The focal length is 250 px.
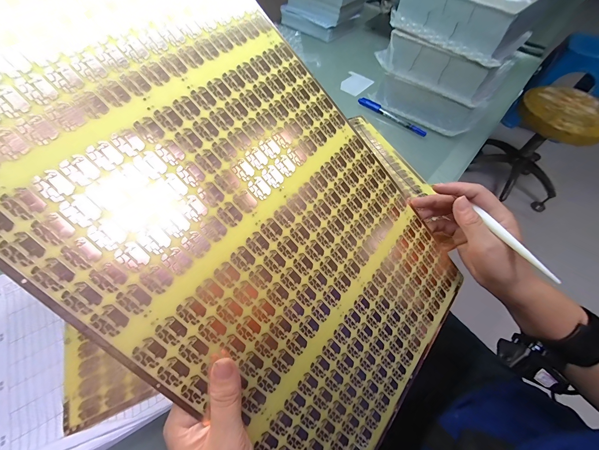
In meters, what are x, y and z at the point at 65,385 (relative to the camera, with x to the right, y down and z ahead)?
(-0.210, 0.144, 0.227)

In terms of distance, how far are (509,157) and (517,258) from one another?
1296 mm

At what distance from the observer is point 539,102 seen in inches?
38.96

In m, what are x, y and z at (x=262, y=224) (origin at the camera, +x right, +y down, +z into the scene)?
(-0.031, -0.001, 0.212)

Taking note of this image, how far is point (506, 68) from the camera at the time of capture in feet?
1.343

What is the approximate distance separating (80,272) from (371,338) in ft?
0.788

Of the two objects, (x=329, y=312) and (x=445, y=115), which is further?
(x=445, y=115)

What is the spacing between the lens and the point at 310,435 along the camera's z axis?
212 mm

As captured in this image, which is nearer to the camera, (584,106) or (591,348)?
(591,348)

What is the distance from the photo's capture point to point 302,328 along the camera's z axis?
217mm

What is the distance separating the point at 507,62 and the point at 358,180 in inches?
14.96

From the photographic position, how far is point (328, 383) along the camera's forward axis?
22.4 centimetres

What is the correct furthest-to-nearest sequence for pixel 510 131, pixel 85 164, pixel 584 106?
pixel 510 131, pixel 584 106, pixel 85 164

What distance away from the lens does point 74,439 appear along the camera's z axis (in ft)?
0.676

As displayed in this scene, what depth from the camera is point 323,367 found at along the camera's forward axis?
0.223 m

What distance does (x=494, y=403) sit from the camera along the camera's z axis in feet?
1.092

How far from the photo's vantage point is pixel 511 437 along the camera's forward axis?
289 mm

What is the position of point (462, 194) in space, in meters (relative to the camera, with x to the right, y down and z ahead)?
(0.171, -0.032, 0.265)

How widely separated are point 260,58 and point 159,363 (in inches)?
10.33

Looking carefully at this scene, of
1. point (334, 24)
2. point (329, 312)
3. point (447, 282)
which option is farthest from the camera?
point (334, 24)

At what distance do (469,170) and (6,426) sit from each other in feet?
5.569

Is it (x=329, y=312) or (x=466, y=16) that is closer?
(x=329, y=312)

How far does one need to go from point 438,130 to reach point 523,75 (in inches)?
14.50
